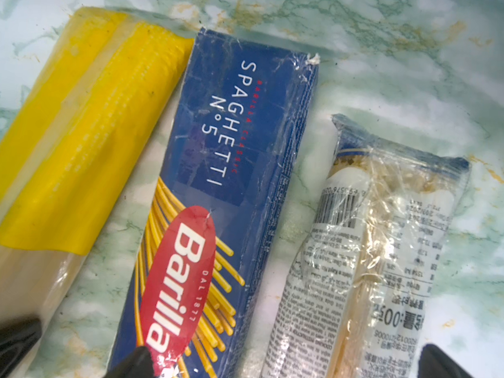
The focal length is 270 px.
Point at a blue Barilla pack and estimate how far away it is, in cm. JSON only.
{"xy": [239, 121], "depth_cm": 15.3}
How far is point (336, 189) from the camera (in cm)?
15.3
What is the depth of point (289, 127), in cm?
15.5
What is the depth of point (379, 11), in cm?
18.7
